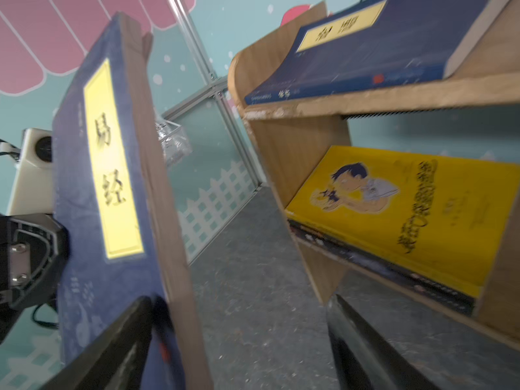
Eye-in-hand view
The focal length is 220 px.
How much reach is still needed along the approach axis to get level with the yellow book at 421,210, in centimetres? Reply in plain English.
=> Moving straight along its axis, the tool tip reaches the level of the yellow book at 421,210 after 13.8 centimeters.
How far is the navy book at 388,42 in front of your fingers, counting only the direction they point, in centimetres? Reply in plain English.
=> Only counting the approach direction, the navy book at 388,42 is forward of the fingertip plane by 12.5 centimeters.
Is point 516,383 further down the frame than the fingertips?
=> Yes.
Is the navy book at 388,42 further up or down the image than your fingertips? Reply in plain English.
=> The navy book at 388,42 is further up in the image.
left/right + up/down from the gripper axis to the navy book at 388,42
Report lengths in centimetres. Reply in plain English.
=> Pointing the fingers straight at the navy book at 388,42 calls for a shift of 11.3 centimeters right and 10.4 centimeters up.
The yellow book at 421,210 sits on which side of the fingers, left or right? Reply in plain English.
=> With respect to the fingers, the yellow book at 421,210 is located on the right.
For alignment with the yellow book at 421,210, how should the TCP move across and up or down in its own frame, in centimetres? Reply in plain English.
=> The alignment correction needed for the yellow book at 421,210 in the tool frame is 20.2 centimeters right and 4.1 centimeters down.
